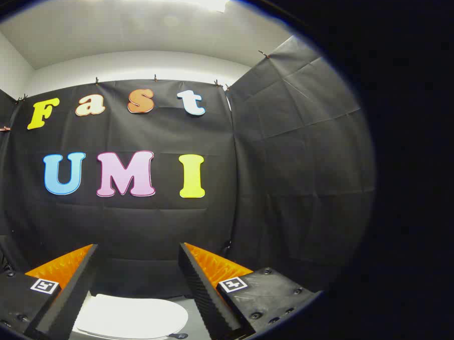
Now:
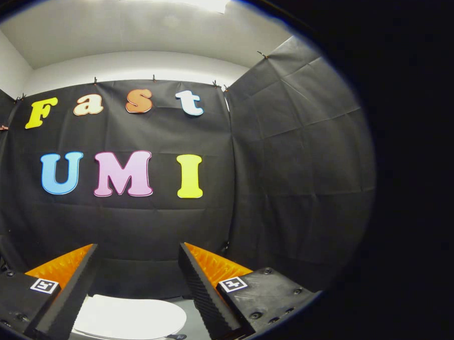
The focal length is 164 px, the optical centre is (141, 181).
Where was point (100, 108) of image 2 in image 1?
[102, 108]
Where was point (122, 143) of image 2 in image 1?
[124, 144]
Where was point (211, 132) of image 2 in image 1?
[213, 132]
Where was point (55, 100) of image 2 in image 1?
[57, 100]
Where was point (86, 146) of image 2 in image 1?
[88, 147]
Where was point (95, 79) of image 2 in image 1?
[96, 79]
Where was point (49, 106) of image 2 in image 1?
[51, 107]
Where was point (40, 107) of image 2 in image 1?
[42, 107]
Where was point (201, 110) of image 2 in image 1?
[203, 110]
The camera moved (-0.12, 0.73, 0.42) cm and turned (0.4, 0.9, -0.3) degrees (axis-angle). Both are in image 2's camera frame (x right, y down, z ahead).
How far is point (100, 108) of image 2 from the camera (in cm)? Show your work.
In image 1: (102, 108)
Lens distortion: too large to triangulate
Depth ≈ 105.4 cm
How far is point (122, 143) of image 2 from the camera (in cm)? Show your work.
In image 1: (124, 144)
Lens distortion: too large to triangulate
Depth ≈ 98.4 cm
